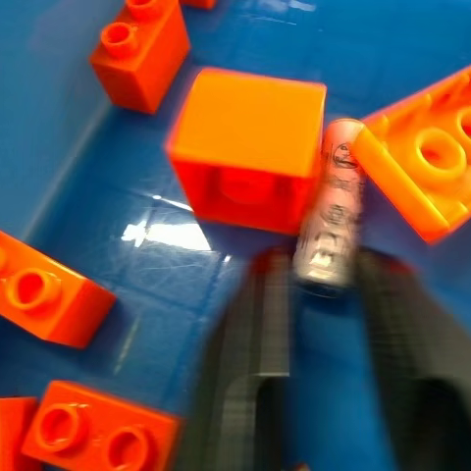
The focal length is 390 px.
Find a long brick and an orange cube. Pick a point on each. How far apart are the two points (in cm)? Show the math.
Long brick: at (460, 138), depth ≈ 10.0 cm
Orange cube: at (245, 161), depth ≈ 8.6 cm
Gap across the image ≈ 5.6 cm
Depth gap = 10.0 - 8.6 = 1.4 cm
Straight-line distance = √(gap across the image² + depth gap²) = √(5.6² + 1.4²) = 5.8 cm
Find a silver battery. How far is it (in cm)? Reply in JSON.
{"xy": [334, 211], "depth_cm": 10.2}
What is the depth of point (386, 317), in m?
0.070
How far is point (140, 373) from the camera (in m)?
0.101
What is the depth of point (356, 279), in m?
0.089
